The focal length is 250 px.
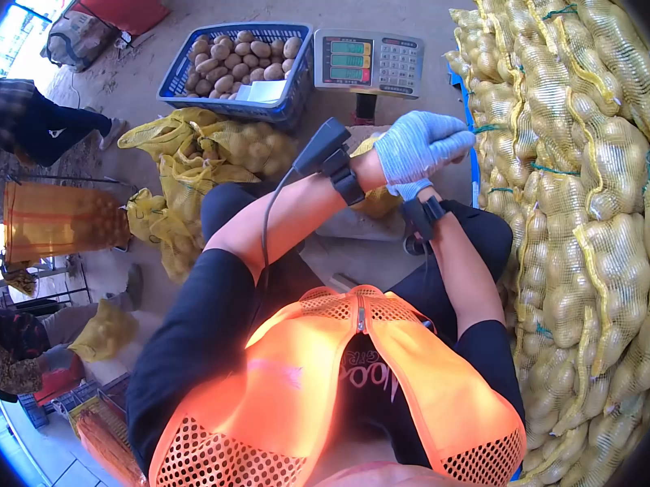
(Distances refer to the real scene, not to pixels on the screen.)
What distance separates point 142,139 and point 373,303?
0.853m

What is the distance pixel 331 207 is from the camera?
0.933 feet

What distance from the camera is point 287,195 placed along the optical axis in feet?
0.921

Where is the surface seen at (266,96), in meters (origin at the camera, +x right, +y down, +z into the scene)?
(-0.187, -0.473, 0.689)

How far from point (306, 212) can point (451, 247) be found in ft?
0.774

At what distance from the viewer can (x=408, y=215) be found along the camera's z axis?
1.187ft

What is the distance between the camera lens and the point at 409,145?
0.745 feet

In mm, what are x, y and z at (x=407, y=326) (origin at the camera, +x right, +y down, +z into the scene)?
(104, 104, 290)

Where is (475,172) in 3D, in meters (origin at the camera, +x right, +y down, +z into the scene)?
(0.522, -0.241, 0.724)

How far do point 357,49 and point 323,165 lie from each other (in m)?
0.408

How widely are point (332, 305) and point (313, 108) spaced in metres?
0.779

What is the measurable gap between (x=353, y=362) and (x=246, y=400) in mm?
144

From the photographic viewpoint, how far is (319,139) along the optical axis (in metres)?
0.246

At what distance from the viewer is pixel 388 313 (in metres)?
0.314

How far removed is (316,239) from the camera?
87.0cm

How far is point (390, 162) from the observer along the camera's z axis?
24.2 centimetres

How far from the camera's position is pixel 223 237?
29.6cm
